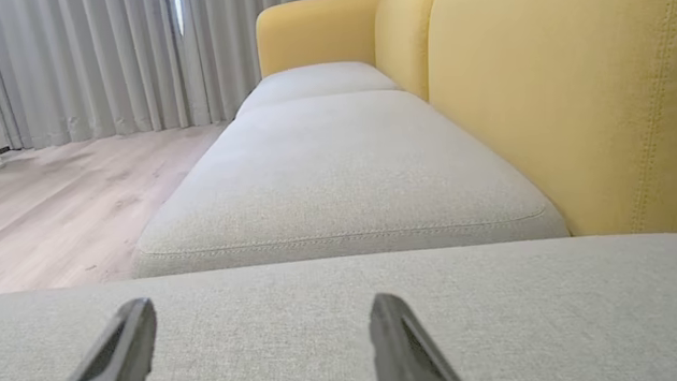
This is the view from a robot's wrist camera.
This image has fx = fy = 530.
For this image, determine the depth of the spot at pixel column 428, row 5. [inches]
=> 66.1in
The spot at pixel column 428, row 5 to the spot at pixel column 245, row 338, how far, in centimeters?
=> 151.3cm
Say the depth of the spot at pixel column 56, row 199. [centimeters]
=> 224.8cm
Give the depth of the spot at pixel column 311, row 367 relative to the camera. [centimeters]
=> 30.2cm
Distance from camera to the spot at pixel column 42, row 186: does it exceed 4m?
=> no
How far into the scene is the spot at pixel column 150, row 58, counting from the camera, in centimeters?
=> 368.9cm
